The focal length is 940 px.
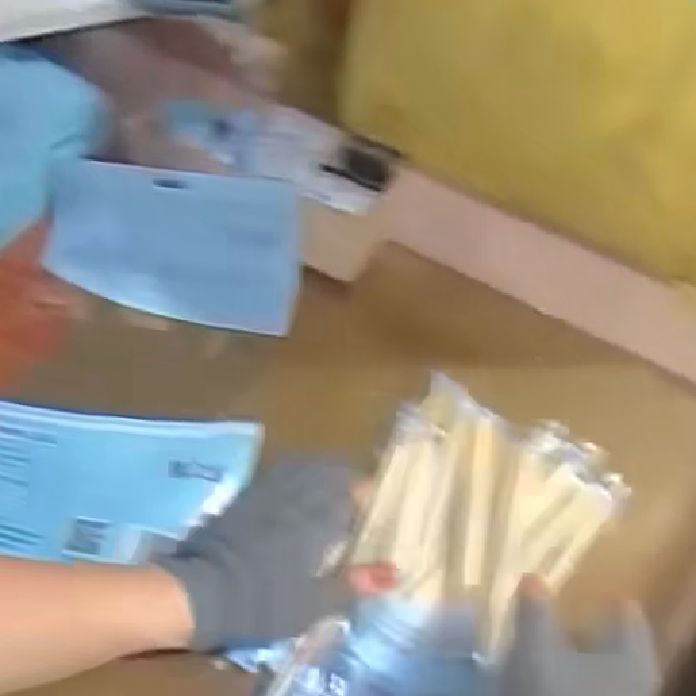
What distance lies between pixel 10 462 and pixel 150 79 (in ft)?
1.150

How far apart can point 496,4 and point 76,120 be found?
1.068 ft

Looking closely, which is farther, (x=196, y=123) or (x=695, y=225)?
(x=196, y=123)

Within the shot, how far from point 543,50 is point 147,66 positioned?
0.354 metres

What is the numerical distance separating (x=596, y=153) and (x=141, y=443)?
1.102ft

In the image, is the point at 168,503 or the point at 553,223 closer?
the point at 168,503

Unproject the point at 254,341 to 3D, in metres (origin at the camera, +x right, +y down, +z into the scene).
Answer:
(-0.070, -0.004, 0.696)

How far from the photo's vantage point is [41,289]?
69.4cm

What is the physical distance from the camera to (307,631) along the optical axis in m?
0.526

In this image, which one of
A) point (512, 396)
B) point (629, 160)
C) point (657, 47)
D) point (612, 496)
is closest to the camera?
point (657, 47)

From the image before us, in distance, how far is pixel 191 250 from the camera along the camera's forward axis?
0.706 m

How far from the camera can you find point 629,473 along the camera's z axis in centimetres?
68.8

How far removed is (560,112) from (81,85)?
36.6 centimetres

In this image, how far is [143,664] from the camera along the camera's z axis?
1.718ft

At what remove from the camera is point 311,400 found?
0.685m

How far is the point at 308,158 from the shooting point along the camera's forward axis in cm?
72.4

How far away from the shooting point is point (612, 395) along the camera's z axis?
0.686 m

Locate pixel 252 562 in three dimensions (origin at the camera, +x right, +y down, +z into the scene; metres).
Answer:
(-0.056, 0.126, 0.536)

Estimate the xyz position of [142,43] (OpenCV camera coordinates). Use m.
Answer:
(-0.165, -0.240, 0.766)

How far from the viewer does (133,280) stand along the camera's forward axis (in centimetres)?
70.2

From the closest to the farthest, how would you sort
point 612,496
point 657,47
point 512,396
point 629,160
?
point 657,47, point 629,160, point 612,496, point 512,396

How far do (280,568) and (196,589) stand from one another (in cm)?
5.1

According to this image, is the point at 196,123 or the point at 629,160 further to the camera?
the point at 196,123
